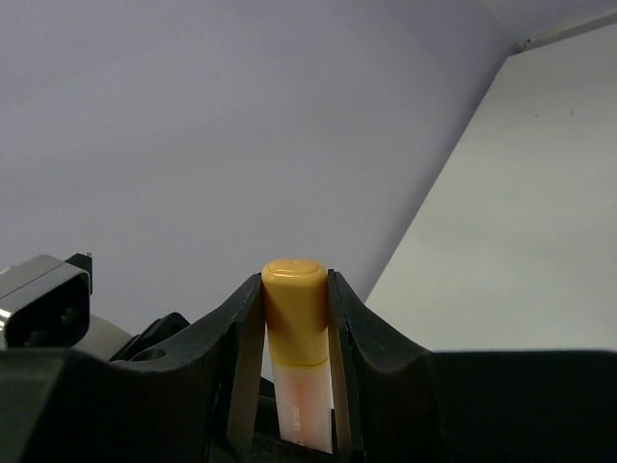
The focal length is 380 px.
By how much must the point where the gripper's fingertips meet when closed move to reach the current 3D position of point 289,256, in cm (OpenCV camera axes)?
(-2.7, 1.5, 45.2)

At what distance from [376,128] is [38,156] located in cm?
46.8

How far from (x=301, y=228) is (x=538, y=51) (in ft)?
1.50

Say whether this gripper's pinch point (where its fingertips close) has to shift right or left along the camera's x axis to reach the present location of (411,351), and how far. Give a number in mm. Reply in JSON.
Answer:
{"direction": "right", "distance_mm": 25}

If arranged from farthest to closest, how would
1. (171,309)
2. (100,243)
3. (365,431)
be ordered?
(171,309) → (100,243) → (365,431)

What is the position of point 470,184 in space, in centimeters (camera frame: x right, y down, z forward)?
(23.4, -7.2, 55.3)

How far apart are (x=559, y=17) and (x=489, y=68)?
0.368ft

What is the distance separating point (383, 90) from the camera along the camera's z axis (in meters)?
0.59

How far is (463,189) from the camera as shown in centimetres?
56.2

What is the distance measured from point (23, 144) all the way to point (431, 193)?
572 mm

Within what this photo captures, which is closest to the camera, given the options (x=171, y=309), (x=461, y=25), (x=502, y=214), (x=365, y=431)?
(x=365, y=431)

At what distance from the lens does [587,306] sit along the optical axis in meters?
0.34

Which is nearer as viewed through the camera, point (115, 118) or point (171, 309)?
point (115, 118)

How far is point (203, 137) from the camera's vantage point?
0.53 metres

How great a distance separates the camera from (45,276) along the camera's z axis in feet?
0.52

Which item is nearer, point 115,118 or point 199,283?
point 115,118

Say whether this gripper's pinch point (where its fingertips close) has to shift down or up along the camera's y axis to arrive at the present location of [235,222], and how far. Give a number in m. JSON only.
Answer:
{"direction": "up", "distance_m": 0.037}

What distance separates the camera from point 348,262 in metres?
0.64

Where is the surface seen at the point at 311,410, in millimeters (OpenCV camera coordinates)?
(1, 77, 166)

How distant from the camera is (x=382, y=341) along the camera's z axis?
82 mm

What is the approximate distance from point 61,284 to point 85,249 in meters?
0.40

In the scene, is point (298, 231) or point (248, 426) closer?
point (248, 426)

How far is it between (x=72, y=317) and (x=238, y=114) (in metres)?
0.42

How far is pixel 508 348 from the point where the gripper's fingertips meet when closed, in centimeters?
32.1

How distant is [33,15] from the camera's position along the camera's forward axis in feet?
1.44

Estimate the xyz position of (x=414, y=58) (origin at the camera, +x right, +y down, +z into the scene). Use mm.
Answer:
(164, -279, 599)

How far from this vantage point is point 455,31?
0.61 meters
